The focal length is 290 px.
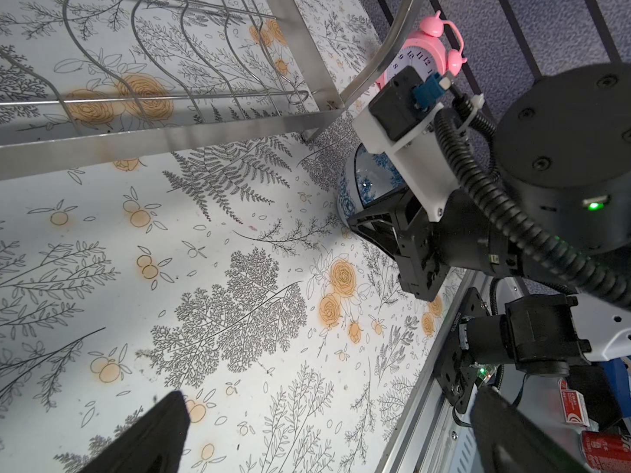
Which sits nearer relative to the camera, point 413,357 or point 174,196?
point 174,196

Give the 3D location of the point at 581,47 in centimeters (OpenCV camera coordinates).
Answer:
(43.5, -29.0, 46.1)

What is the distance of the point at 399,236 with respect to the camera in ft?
0.672

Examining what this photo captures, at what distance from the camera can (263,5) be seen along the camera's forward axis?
37.3cm

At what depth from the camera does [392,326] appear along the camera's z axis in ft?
1.150

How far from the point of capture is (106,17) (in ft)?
0.792

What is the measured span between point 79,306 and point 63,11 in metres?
0.204

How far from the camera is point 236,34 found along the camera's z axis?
32.8 cm

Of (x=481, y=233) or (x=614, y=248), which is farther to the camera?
(x=481, y=233)

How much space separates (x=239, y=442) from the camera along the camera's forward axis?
0.212 meters

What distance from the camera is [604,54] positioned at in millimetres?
447

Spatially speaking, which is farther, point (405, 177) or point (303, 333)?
point (303, 333)

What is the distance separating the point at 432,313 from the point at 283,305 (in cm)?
24.7

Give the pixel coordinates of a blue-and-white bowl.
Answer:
[361, 187]

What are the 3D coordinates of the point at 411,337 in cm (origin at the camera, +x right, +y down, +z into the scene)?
(12.4, 12.0, 36.9)

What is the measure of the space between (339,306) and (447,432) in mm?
219

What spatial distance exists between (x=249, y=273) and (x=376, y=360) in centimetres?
17.0

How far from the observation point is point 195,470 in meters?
0.192
